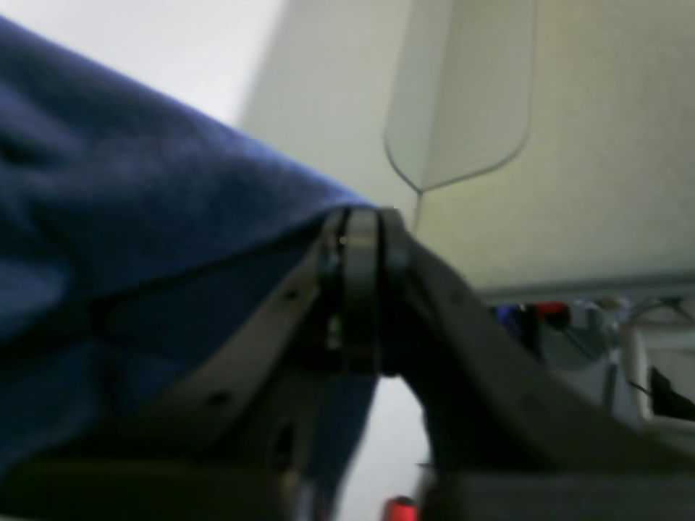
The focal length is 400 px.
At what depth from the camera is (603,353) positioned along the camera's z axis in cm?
77.7

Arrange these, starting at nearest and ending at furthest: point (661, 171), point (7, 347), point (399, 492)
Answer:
point (7, 347), point (661, 171), point (399, 492)

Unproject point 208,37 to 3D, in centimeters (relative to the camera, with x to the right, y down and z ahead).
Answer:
(-8.2, -13.2, 24.0)

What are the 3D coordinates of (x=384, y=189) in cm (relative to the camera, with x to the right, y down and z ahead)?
(3.3, -6.2, 34.8)

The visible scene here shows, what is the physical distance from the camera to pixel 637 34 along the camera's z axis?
0.276m

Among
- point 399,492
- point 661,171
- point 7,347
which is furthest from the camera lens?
point 399,492

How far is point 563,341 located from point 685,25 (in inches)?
19.09

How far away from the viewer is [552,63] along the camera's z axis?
32.5 cm

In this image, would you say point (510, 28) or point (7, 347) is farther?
point (510, 28)

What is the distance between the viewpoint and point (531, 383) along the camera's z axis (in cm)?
5.8

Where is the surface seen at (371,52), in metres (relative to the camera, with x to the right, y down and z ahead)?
(0.023, -0.192, 0.364)

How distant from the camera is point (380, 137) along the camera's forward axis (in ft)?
1.167

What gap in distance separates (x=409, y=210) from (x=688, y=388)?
12.441ft

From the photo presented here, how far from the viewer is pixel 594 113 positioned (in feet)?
0.899

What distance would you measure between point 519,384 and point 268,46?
0.925 feet

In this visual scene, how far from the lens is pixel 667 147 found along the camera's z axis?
22.7 cm

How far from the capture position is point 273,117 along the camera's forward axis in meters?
0.268

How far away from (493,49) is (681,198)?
0.844 feet

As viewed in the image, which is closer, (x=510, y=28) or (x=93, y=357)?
(x=93, y=357)

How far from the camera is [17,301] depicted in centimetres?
14.4

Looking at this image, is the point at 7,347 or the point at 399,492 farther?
the point at 399,492

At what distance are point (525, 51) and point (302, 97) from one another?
221 millimetres

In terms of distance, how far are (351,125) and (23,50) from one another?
22.2cm
